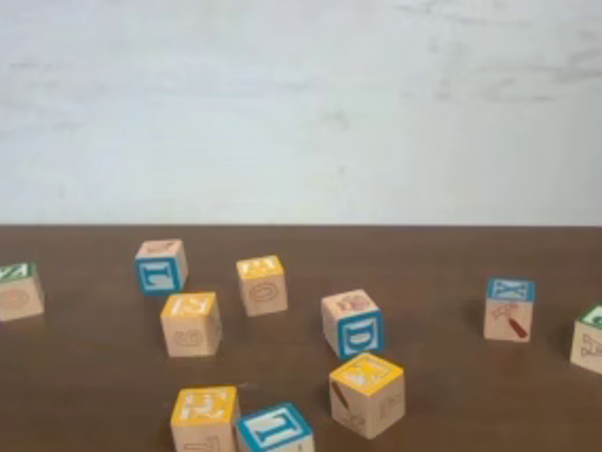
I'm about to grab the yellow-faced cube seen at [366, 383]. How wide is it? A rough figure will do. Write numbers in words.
four centimetres
